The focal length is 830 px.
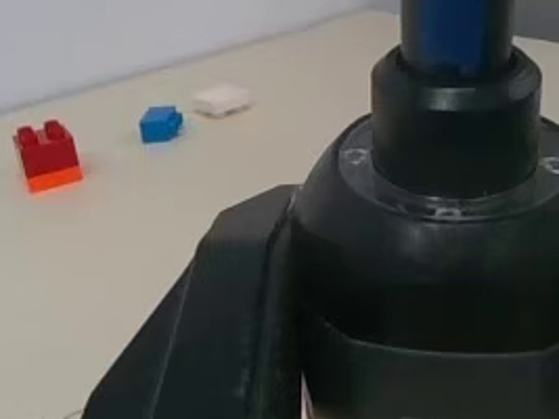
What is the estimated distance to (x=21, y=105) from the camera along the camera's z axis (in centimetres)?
69.5

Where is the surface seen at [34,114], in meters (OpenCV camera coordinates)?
(-0.190, -0.075, 0.667)

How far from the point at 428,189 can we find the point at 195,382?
0.088 ft

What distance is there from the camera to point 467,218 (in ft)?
0.243

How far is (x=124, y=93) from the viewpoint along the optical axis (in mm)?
698

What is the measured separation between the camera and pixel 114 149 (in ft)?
1.890

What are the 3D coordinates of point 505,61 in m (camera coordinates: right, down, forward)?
(0.021, -0.014, 0.074)

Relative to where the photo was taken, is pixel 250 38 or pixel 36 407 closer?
pixel 36 407

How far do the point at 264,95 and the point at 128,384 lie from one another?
1.926ft

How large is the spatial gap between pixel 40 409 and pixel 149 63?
472mm

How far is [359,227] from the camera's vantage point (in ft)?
0.253

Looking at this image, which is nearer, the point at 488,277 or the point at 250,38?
the point at 488,277

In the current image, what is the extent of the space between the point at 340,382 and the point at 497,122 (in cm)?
3.0

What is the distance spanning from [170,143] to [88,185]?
0.234 ft

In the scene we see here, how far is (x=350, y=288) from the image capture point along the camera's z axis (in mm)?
78

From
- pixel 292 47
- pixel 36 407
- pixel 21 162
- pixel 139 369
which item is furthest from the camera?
pixel 292 47

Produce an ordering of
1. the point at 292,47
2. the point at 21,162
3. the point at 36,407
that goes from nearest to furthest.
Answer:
the point at 36,407
the point at 21,162
the point at 292,47

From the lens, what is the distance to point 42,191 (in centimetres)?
52.1

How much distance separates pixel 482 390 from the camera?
0.076 meters

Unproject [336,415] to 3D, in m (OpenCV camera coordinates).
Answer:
(0.006, 0.021, 0.086)

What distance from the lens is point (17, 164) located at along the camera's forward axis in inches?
22.57
